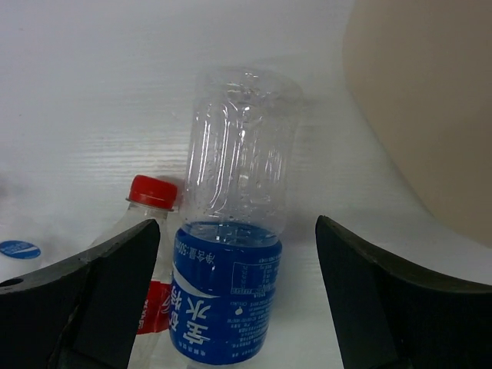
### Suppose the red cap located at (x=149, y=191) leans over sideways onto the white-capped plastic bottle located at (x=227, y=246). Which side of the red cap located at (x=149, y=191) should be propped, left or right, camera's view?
Right

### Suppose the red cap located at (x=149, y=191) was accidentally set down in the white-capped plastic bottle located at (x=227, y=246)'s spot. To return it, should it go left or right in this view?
Left

